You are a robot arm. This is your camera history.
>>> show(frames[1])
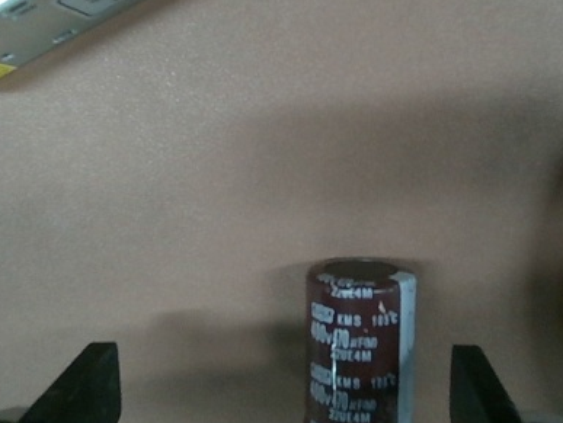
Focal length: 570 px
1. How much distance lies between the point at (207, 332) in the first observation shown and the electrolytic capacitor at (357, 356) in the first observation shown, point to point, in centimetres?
I'd say 5.1 centimetres.
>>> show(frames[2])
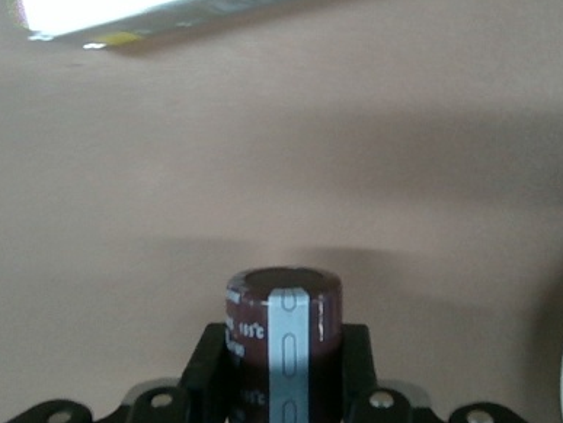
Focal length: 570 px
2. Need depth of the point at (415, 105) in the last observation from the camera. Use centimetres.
It's 18.2 centimetres away.
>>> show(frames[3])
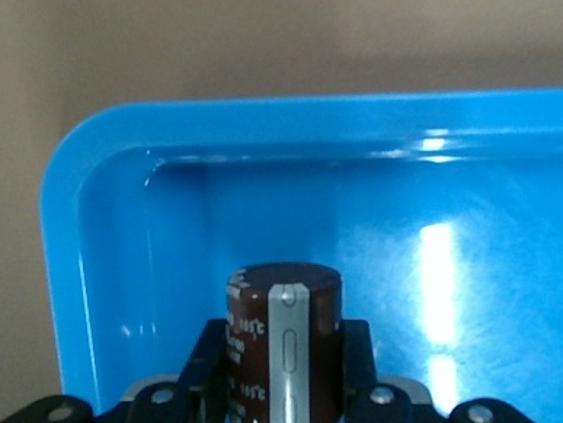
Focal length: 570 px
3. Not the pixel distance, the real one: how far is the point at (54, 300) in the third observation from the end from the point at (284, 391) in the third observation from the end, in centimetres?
~7.6 centimetres
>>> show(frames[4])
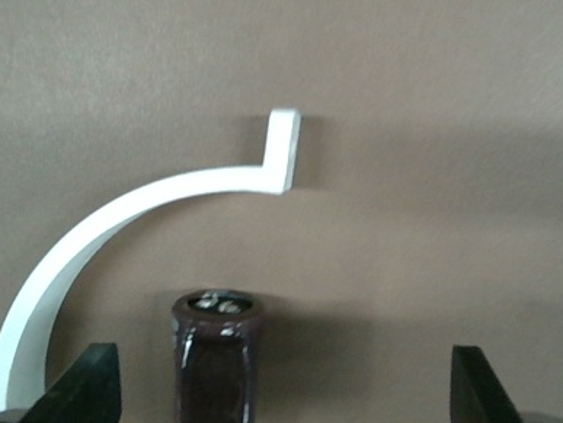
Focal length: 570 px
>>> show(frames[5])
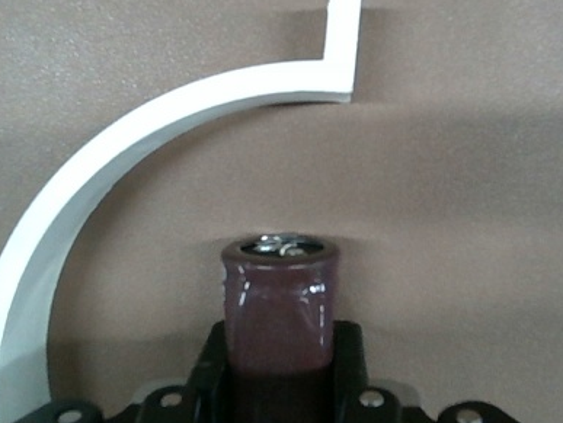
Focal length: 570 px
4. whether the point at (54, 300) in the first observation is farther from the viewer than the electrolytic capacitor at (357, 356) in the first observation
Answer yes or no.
Yes
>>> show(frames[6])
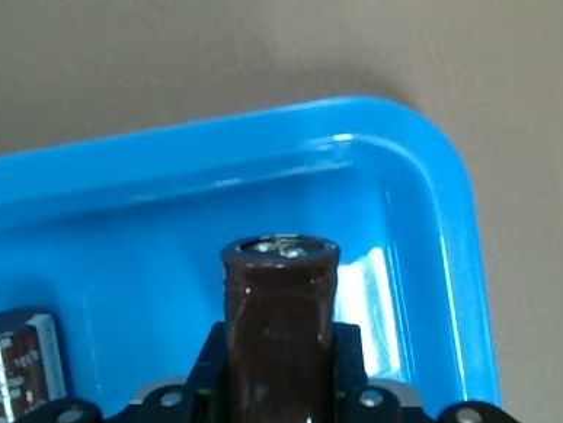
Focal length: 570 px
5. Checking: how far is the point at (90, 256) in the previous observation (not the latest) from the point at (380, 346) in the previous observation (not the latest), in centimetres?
Roughly 8.5 centimetres in a straight line.
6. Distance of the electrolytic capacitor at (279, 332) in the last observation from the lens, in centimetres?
Depth: 13.2 centimetres.
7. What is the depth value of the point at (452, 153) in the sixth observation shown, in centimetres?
16.5 centimetres or so.
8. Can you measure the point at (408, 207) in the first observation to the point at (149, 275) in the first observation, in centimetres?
That's roughly 8.1 centimetres.
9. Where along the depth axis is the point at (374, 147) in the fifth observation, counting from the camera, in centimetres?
Around 15.1 centimetres.
